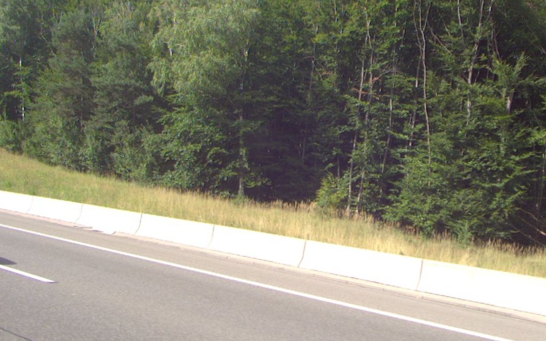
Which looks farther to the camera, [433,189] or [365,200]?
[365,200]

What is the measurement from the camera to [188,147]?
36902 millimetres

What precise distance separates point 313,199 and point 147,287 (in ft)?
97.3

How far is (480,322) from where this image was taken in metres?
9.31

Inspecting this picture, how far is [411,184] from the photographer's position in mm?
30994

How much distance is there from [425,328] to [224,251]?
8945 millimetres

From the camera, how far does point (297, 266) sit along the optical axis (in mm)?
14460

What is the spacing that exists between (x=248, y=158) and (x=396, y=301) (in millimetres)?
29203

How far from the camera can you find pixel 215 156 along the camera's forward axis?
126 feet

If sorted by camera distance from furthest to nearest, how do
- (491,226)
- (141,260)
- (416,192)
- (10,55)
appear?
(10,55), (416,192), (491,226), (141,260)

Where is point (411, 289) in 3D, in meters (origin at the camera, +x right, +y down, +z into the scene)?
(3.36, 2.77, 12.28)

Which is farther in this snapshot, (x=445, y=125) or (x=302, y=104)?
(x=302, y=104)

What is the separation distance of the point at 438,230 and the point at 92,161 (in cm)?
2854

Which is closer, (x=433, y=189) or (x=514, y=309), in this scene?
(x=514, y=309)

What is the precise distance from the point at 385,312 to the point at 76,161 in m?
41.5

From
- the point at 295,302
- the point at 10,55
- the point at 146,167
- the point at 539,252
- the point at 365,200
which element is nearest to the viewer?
the point at 295,302

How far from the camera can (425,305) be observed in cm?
1073

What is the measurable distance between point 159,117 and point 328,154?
44.5 ft

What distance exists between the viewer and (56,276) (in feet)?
29.4

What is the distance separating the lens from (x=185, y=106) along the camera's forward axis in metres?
45.0

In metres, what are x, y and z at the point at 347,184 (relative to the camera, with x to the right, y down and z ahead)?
(5.35, 0.93, 36.98)

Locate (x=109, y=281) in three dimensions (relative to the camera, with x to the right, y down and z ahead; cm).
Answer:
(-275, 182, 914)

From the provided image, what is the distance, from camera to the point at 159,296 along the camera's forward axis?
8185 millimetres
